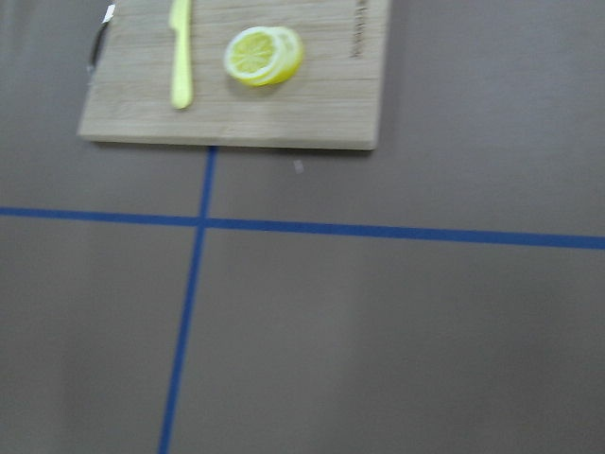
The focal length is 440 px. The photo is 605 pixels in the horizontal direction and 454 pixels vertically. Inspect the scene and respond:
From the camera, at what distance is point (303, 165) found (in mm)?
418

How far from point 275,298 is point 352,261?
0.08 meters

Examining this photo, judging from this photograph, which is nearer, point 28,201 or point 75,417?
point 75,417

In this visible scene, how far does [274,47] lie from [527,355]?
342mm

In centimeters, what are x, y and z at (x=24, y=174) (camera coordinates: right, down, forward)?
(-33.1, -6.0, 51.6)

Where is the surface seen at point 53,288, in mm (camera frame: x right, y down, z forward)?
(-265, 67, 463)

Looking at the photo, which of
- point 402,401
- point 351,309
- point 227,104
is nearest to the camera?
point 402,401

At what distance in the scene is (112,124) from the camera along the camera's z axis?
1.562ft

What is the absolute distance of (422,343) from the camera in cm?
35.0

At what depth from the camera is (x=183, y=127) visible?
0.45 metres

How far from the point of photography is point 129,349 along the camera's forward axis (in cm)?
42.0

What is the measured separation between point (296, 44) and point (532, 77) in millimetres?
215

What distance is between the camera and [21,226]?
0.50 m

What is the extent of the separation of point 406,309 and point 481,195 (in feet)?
0.38

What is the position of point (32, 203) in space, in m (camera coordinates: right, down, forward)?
(-0.311, -0.025, 0.501)

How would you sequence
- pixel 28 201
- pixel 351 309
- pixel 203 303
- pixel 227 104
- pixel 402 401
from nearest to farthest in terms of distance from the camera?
1. pixel 402 401
2. pixel 351 309
3. pixel 203 303
4. pixel 227 104
5. pixel 28 201

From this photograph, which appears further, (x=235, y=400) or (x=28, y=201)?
(x=28, y=201)

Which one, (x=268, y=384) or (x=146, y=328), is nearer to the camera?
(x=268, y=384)

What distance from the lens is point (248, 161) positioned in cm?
43.7

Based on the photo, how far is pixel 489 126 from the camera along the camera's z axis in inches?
14.90

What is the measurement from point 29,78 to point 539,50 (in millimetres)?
583

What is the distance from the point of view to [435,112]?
1.293 feet

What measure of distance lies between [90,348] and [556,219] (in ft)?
1.44
